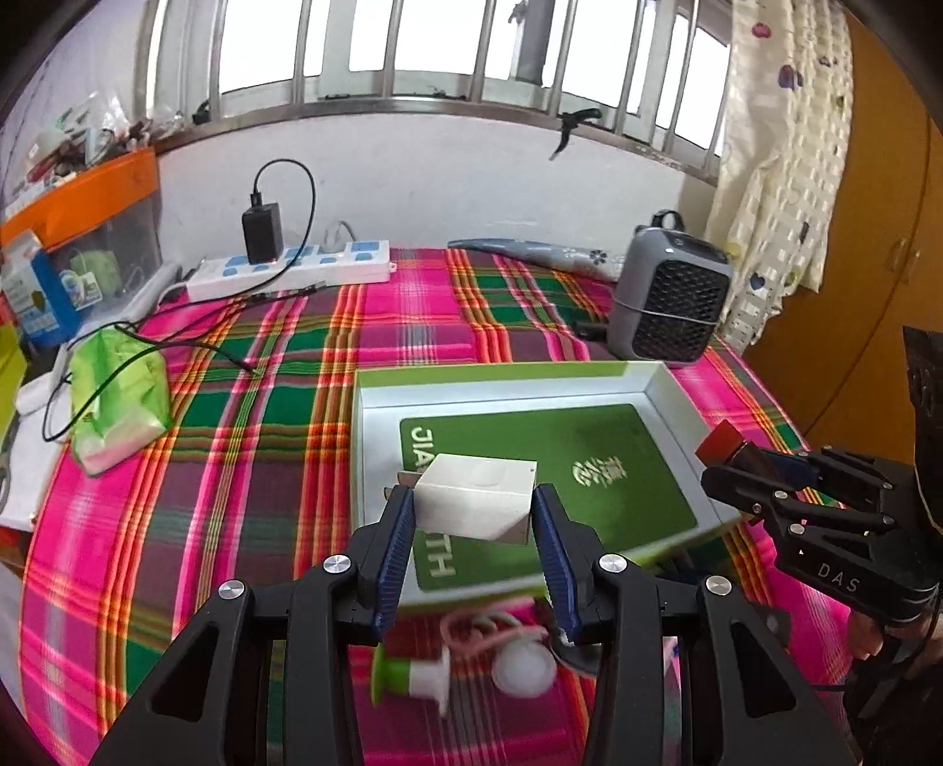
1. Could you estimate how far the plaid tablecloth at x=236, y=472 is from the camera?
roughly 19.4 centimeters
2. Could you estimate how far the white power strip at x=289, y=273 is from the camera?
roughly 34.6 centimeters
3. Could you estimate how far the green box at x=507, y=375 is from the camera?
roughly 24.7 centimeters
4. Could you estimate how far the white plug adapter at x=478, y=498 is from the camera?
roughly 11.3 centimeters
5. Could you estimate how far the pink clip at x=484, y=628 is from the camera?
roughly 14.2 centimeters
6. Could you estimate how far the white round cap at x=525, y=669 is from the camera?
roughly 12.4 centimeters
